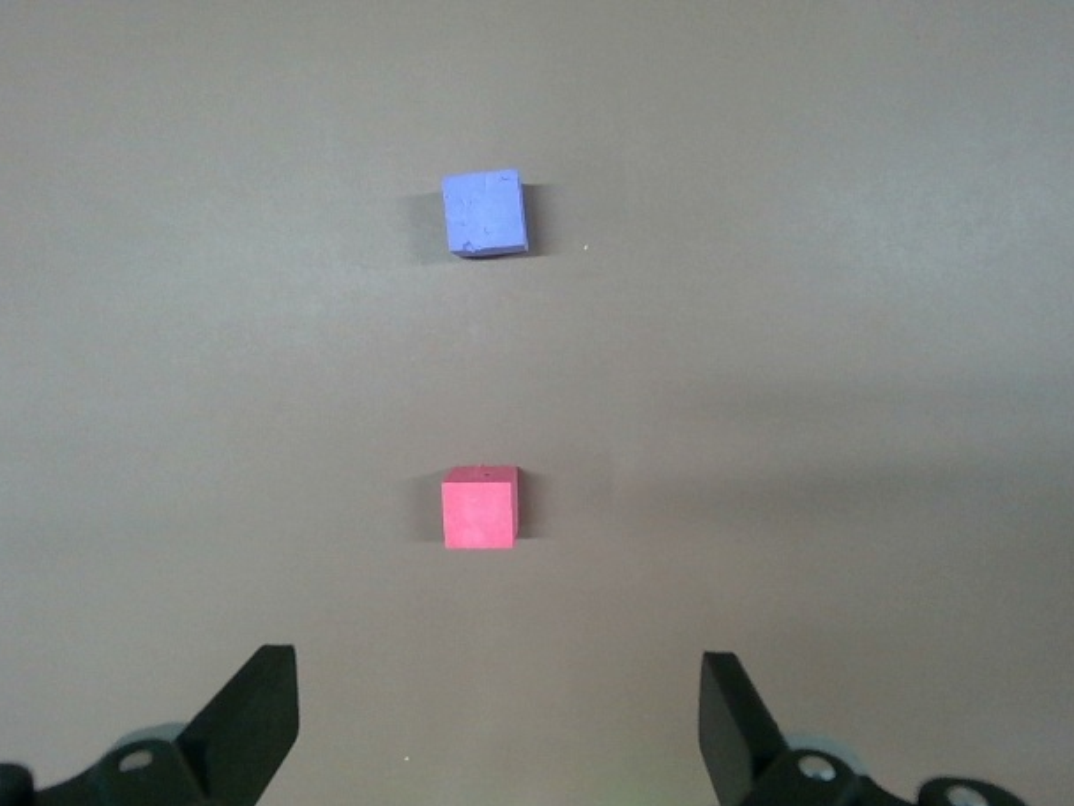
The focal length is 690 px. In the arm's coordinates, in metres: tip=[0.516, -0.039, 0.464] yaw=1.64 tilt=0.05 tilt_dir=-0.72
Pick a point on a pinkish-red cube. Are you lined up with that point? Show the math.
Pinkish-red cube: at (481, 506)
Where the gripper would land: (551, 435)
Error right in the image ≈ -0.059 m
Error up in the image ≈ -0.052 m
Image right, in the arm's axes = (cos(yaw), sin(yaw)) = (cos(1.64), sin(1.64)) = (-0.069, 0.998)
Image up, in the arm's axes = (-sin(yaw), cos(yaw)) = (-0.998, -0.069)
Move = error right × image right + error up × image up = -0.059 × (-0.069, 0.998) + (-0.052) × (-0.998, -0.069) = (0.056, -0.055) m
New position = tip + move = (0.516, -0.039) + (0.056, -0.055) = (0.572, -0.094) m
Distance to move = √(0.056² + (-0.055)²) = 0.078 m
Lined up (within 0.02 m)? 0.078 ≥ 0.02, so no
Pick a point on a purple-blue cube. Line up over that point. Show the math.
Purple-blue cube: at (484, 216)
Where the gripper would land: (551, 435)
Error right in the image ≈ -0.047 m
Error up in the image ≈ 0.184 m
Image right, in the arm's axes = (cos(yaw), sin(yaw)) = (cos(1.64), sin(1.64)) = (-0.069, 0.998)
Image up, in the arm's axes = (-sin(yaw), cos(yaw)) = (-0.998, -0.069)
Move = error right × image right + error up × image up = -0.047 × (-0.069, 0.998) + 0.184 × (-0.998, -0.069) = (-0.180, -0.060) m
New position = tip + move = (0.516, -0.039) + (-0.180, -0.060) = (0.336, -0.099) m
Distance to move = √((-0.180)² + (-0.060)²) = 0.190 m
Already lined up (within 0.02 m)? 0.190 ≥ 0.02, so no
